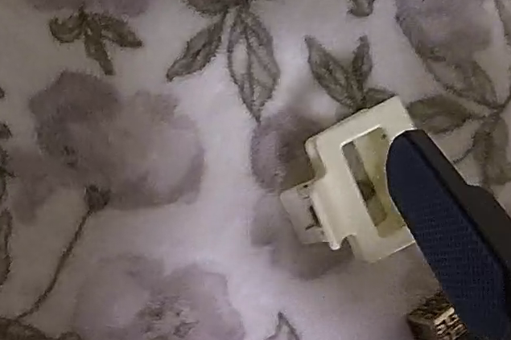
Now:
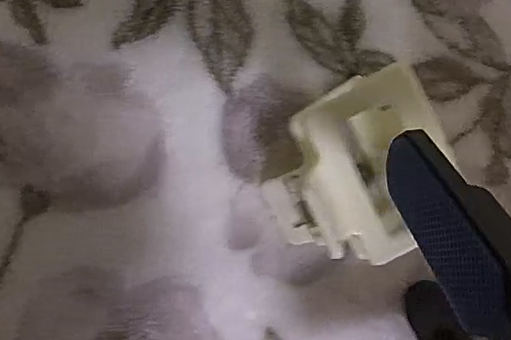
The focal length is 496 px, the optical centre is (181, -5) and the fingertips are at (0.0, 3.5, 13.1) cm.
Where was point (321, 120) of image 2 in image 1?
[330, 143]
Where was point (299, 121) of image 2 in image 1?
[313, 143]
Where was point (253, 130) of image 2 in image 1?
[276, 150]
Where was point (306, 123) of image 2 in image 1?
[318, 145]
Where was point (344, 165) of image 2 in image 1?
[348, 179]
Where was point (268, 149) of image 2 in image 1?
[287, 165]
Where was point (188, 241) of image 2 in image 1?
[218, 236]
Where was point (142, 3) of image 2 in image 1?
[191, 45]
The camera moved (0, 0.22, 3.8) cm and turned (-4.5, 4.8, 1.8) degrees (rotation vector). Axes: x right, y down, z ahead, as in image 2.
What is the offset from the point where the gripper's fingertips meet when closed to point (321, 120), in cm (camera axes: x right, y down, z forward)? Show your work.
Match in image 1: (330, 143)
Lens distortion: too large to triangulate
Estimated depth ≈ 12.8 cm
Right of the camera ≈ 3.8 cm
Down from the camera ≈ 3.4 cm
From the fingertips = (right, down, depth) - fingertips = (3.8, 3.4, 12.8) - (0.0, 3.5, 13.1) = (3.8, -0.1, -0.3) cm
Between the fingers? maybe
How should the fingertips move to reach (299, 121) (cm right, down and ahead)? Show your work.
Match in image 1: (313, 143)
Lens distortion: too large to triangulate
Estimated depth ≈ 13.2 cm
Right of the camera ≈ 3.3 cm
Down from the camera ≈ 3.5 cm
From the fingertips = (right, down, depth) - fingertips = (3.3, 3.5, 13.2) - (0.0, 3.5, 13.1) = (3.3, 0.0, 0.1) cm
Between the fingers? maybe
